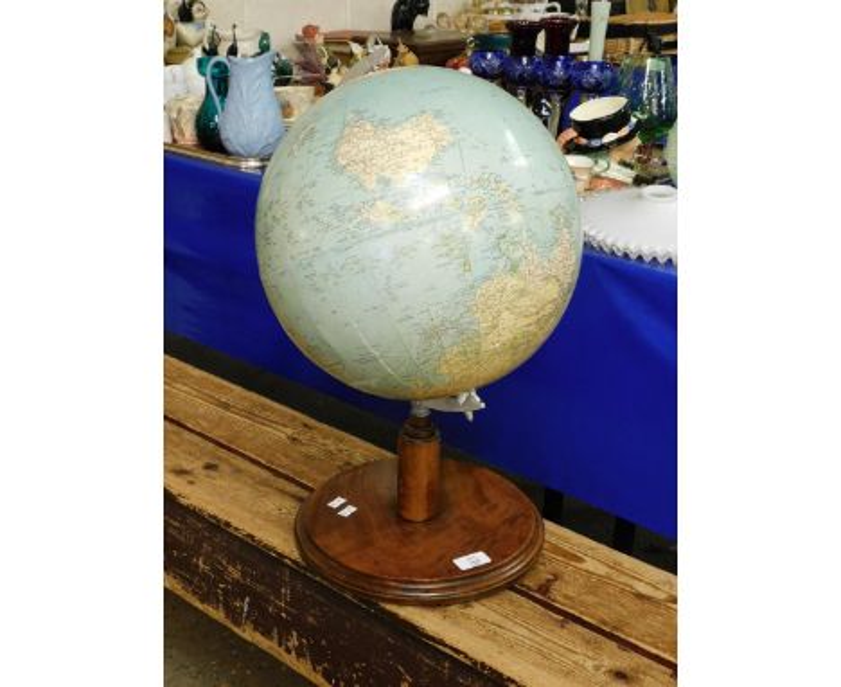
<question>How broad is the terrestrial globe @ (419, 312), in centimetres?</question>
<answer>About 32.7 cm.</answer>
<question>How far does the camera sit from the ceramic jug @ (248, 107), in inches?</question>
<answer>103.3 in, roughly.</answer>
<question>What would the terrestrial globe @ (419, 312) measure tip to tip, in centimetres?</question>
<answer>Around 60.8 cm long.</answer>
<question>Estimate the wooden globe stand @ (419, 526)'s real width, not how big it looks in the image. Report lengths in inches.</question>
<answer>Close to 9.7 in.</answer>
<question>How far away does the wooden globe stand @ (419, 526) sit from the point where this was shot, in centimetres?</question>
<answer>The camera is 195.6 cm from the wooden globe stand @ (419, 526).</answer>
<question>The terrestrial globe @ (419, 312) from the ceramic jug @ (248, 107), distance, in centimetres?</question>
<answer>They're about 102.3 cm apart.</answer>
